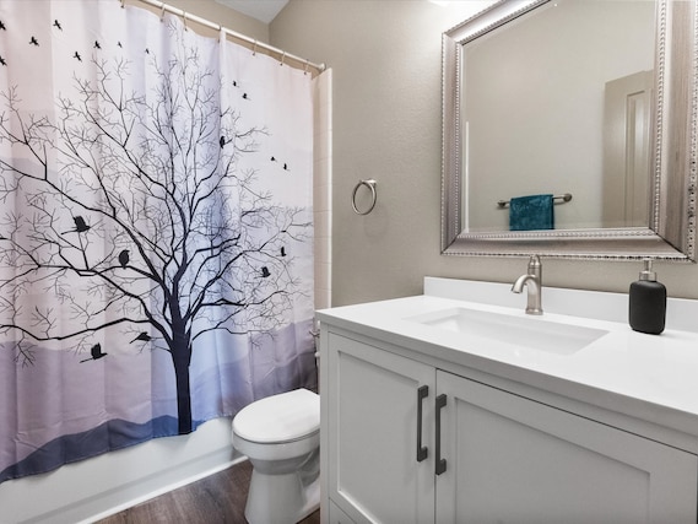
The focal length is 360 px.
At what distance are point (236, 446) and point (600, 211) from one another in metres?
1.47

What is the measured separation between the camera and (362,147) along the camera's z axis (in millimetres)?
1757

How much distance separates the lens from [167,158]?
1551 millimetres

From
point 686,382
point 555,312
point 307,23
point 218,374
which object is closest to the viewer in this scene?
point 686,382

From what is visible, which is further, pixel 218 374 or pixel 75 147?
pixel 218 374

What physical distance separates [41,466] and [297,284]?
49.0 inches

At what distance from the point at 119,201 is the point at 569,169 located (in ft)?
5.39

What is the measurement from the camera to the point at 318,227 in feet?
6.71

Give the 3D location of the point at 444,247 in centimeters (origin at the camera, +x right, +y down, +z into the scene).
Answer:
(37, -6, 139)

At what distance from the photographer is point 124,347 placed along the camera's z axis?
58.7 inches

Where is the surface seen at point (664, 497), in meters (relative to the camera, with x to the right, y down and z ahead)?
(0.44, 0.33, 0.49)

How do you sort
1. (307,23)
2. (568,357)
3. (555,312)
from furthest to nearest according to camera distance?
(307,23) > (555,312) > (568,357)

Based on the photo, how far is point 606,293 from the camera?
969 millimetres

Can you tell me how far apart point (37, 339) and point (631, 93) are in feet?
6.76

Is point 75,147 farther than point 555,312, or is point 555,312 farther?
point 75,147

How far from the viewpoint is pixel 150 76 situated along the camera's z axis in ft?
4.95

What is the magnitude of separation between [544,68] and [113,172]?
1609 mm

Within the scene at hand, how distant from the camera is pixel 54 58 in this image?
131 cm

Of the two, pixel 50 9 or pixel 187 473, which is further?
pixel 187 473

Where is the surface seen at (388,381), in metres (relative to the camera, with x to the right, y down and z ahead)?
(0.10, 0.30, 0.90)

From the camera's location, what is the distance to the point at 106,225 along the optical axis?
143 cm

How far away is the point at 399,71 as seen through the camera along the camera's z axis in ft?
5.10

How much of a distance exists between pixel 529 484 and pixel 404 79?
4.88 ft
